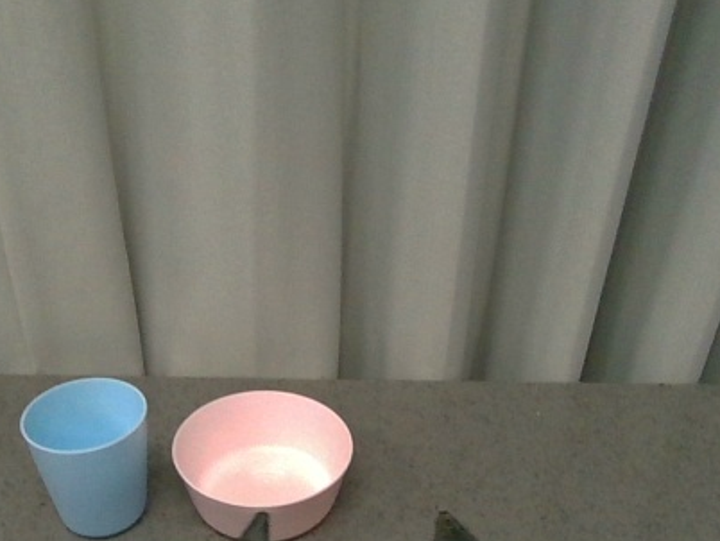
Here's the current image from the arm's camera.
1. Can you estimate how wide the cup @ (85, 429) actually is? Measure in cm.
Close to 6.7 cm.
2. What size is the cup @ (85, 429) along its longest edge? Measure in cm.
Estimated 10.1 cm.
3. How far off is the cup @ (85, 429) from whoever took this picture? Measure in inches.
It's 18.7 in away.
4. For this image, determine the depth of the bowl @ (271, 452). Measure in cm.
52.7 cm, roughly.
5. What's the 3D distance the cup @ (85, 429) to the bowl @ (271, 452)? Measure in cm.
My estimate is 13.6 cm.
